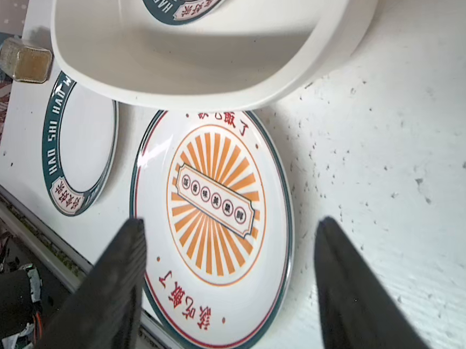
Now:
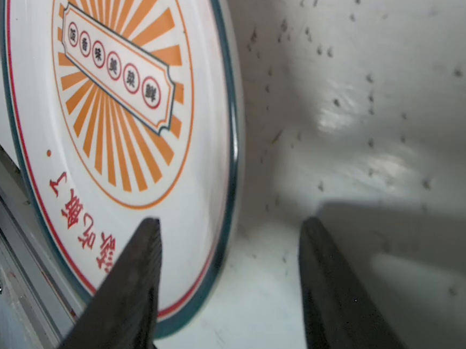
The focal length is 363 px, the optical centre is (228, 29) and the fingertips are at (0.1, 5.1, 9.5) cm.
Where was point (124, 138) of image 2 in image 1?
[220, 242]
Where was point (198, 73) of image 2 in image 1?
[272, 206]
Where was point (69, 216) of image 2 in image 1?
[174, 300]
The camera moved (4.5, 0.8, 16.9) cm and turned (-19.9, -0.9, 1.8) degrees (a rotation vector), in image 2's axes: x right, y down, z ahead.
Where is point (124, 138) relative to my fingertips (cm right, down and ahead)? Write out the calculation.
In image 1: (220, 242)
Lens distortion: small
Corrected for the turn = (220, 242) rotated by (19.9, 0.9, -1.8) degrees = (230, 96)
Parallax in x = 230 - 124 = 106 px
Pixels from centre = 230 - 228 = 2 px
Depth = (focal length × move right - pixels from centre × move ahead) / parallax = (363 × 4.5 - 2 × 16.9) / 106 = (1633.5 - 33.8) / 106 = 1599.7 / 106 = 15.1 cm
Right of the camera ≈ -4.3 cm
Down from the camera ≈ 4.2 cm
Offset = (right, down, depth) - fingertips = (-4.3, 4.2, 15.1) - (0.1, 5.1, 9.5) = (-4.4, -0.9, 5.6) cm
Between the fingers? no
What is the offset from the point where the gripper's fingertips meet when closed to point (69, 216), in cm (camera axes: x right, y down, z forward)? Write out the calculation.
In image 1: (174, 300)
Lens distortion: small
Corrected for the turn = (174, 300) rotated by (19.9, 0.9, -1.8) degrees = (194, 140)
Parallax in x = 194 - 69 = 125 px
Pixels from centre = 194 - 228 = -34 px
Depth = (focal length × move right - pixels from centre × move ahead) / parallax = (363 × 4.5 - (-34) × 16.9) / 125 = (1633.5 - (-574.6)) / 125 = 2208.1 / 125 = 17.7 cm
Right of the camera ≈ -7.7 cm
Down from the camera ≈ 8.5 cm
Offset = (right, down, depth) - fingertips = (-7.7, 8.5, 17.7) - (0.1, 5.1, 9.5) = (-7.8, 3.4, 8.2) cm
Between the fingers? no
